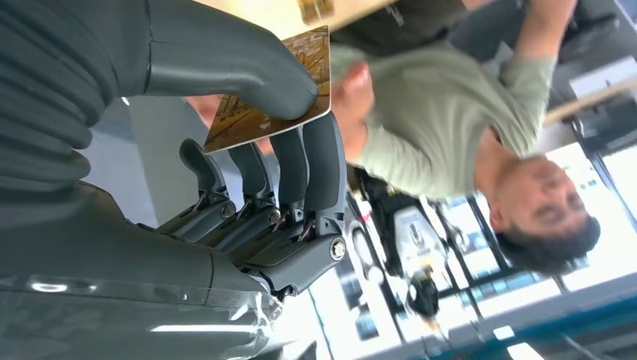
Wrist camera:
### Determine the distance from the spot at (x=508, y=140) to the spot at (x=409, y=229).
(a) 1067 mm (b) 1774 mm
(a)

### What distance is the spot at (x=465, y=115) from the camera at?
(a) 807 mm (b) 511 mm
(a)

### Distance of the spot at (x=508, y=140) from the lens?
(a) 3733 mm (b) 1752 mm (c) 822 mm (d) 386 mm
(c)

### Next, the distance between the spot at (x=439, y=252) and the spot at (x=578, y=262).
(a) 1762 mm (b) 516 mm (c) 1170 mm (d) 777 mm
(c)

### Tell me how far it is between the spot at (x=427, y=67) and the spot at (x=400, y=151).
(a) 78 mm (b) 437 mm (c) 139 mm (d) 246 mm
(d)

### Quick one: depth of the spot at (x=427, y=67)?
(a) 182 mm (b) 813 mm (c) 300 mm (d) 494 mm
(b)

### Is the spot at (x=578, y=262) out past 1400 mm from the camera?
(a) No (b) Yes
(a)

